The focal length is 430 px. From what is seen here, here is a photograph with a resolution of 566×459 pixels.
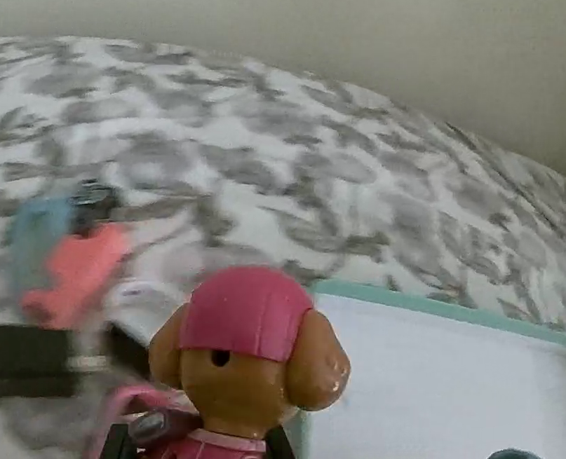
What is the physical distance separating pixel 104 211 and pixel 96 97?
15.8 centimetres

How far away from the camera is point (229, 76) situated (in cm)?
42.3

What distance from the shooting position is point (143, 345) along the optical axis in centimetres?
20.5

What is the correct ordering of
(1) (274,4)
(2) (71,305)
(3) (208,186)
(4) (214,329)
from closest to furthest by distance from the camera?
1. (4) (214,329)
2. (2) (71,305)
3. (3) (208,186)
4. (1) (274,4)

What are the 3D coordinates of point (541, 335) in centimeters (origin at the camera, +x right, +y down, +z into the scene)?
(21.9, 7.1, 30.6)

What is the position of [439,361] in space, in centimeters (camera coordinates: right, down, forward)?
(11.3, 8.6, 28.1)

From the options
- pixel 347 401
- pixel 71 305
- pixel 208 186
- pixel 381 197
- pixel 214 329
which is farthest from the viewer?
pixel 381 197

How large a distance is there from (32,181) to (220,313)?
25.7 cm

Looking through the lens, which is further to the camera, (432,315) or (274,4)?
(274,4)

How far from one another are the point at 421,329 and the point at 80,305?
22.6 centimetres

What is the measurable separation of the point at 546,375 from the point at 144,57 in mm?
485

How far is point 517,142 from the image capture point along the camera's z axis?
21.81 inches

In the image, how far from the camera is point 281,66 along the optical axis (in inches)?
18.23

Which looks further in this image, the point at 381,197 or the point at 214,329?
the point at 381,197

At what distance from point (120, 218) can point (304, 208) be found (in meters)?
0.14

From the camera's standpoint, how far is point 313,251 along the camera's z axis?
0.31 metres

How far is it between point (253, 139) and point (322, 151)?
0.204 ft

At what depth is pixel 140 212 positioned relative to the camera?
288 mm

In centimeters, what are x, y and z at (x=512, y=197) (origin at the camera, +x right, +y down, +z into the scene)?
(26.5, -5.0, 44.9)

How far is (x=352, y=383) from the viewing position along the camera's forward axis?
252mm

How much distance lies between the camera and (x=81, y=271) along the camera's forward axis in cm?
21.6

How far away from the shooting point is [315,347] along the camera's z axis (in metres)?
0.09

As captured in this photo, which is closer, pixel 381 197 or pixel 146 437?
pixel 146 437
